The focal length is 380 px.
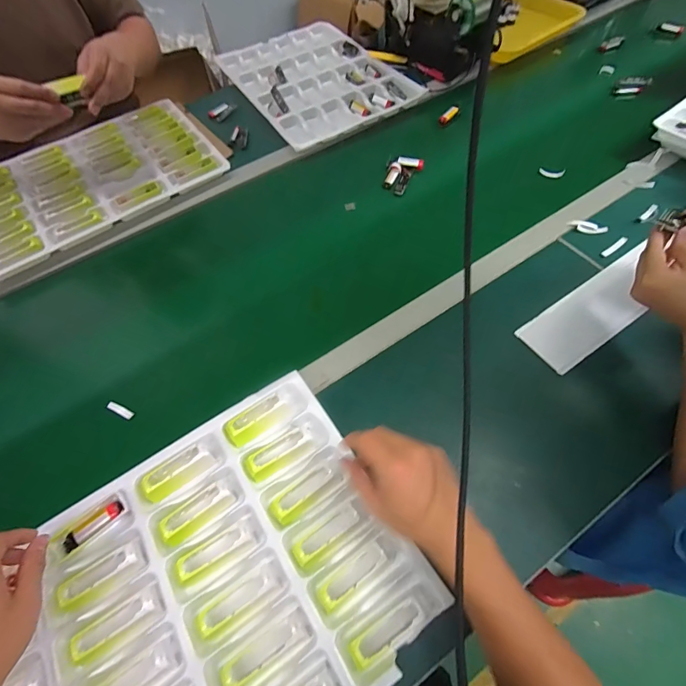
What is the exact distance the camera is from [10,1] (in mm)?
642

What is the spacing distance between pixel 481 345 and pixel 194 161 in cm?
62.2

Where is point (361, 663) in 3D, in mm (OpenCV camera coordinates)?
(17, 284, 333)

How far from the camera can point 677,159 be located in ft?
2.150

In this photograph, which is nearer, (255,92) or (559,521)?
(559,521)

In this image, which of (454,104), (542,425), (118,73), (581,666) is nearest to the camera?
(581,666)

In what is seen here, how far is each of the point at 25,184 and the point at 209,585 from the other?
2.605 ft

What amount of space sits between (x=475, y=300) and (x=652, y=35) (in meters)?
0.880

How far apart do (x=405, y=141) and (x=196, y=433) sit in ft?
2.119

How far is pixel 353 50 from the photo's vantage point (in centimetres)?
88.5

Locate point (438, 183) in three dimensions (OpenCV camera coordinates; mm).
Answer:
(174, -290, 684)

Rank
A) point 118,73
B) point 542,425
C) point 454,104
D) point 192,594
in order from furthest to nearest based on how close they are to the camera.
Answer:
point 454,104 → point 118,73 → point 542,425 → point 192,594

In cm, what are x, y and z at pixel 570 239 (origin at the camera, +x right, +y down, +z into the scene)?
(35.7, -16.2, 59.0)

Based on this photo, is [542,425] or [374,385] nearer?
[542,425]

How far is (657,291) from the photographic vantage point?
1.346 ft

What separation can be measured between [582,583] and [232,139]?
4.144 ft

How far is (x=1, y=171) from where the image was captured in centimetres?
72.9

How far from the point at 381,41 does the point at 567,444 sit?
1.003m

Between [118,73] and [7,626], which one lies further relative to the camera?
[118,73]

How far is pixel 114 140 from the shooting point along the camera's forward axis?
76.0cm

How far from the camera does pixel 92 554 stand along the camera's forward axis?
0.408m

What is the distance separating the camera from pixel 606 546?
21.89 inches

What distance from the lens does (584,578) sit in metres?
0.879
